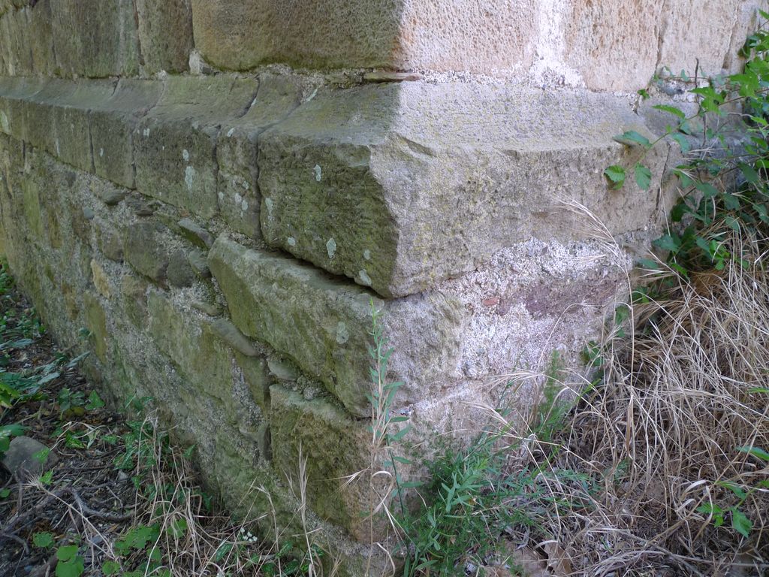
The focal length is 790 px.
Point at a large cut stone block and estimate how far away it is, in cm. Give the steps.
Position in the image: (443, 178)
Endpoints: (261, 193), (664, 153)
Size in the image = sqrt((664 - 261)**2 + (193 - 153)**2) = 405 px
Actual size ~ 73.0 cm
Distance from the camera = focal length * actual size / size in the image = 790 * 73.0 / 405 = 142.4 cm
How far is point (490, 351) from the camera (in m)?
1.546
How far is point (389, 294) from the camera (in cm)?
133.6
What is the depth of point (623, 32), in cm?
172.6
